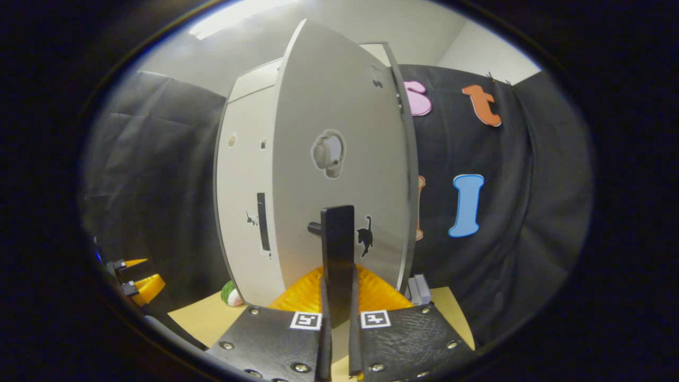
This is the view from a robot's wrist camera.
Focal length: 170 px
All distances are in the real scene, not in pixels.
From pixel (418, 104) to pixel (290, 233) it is 74.8 cm.
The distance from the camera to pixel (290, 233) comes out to 14.1 cm.
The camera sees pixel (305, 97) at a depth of 14.9 cm.
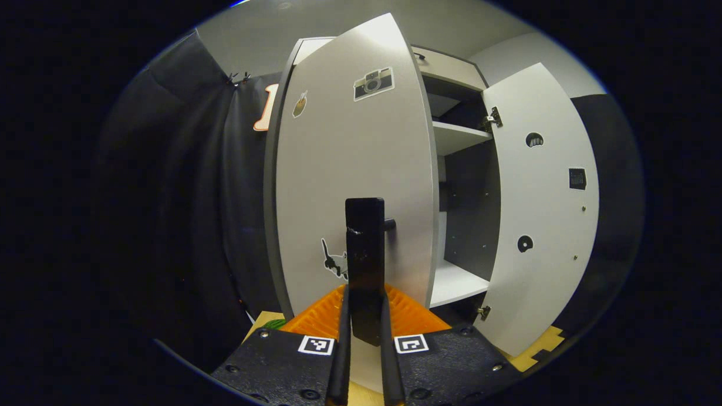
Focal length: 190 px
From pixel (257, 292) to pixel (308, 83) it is 93.0 cm.
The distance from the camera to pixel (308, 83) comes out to 22.7 cm.
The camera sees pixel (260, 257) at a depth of 70.0 cm.
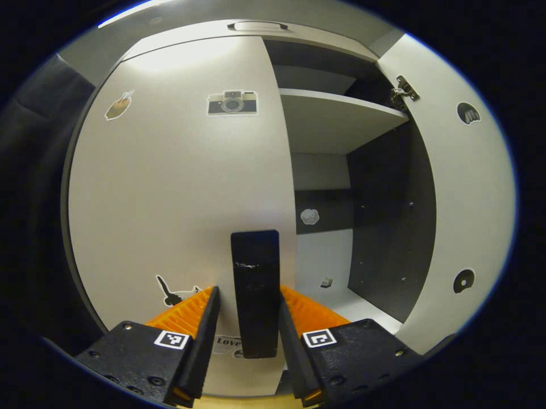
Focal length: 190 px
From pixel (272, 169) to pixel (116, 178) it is 14.4 cm.
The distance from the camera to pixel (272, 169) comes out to 14.4 cm.
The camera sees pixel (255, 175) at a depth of 14.2 cm.
